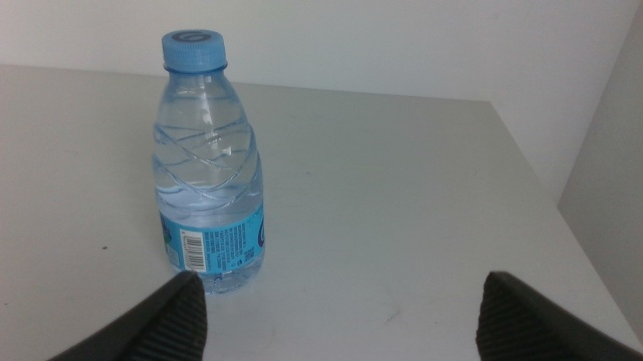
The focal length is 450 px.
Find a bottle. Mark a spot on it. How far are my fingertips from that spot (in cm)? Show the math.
Where the fingertips would meet: pixel (343, 305), depth ≈ 11.9 cm
Bottle: pixel (206, 161), depth ≈ 25.1 cm
Forward = object depth - fingertip depth = 25.1 - 11.9 = 13.2 cm
Right of the fingertips ≈ -6.7 cm
Down from the fingertips ≈ -4.4 cm
Straight-line distance = √(forward² + right² + down²) = √(13.2² + (-6.7)² + (-4.4)²) = 15.4 cm
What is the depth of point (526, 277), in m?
0.328
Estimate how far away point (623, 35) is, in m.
0.552
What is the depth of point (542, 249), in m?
0.356
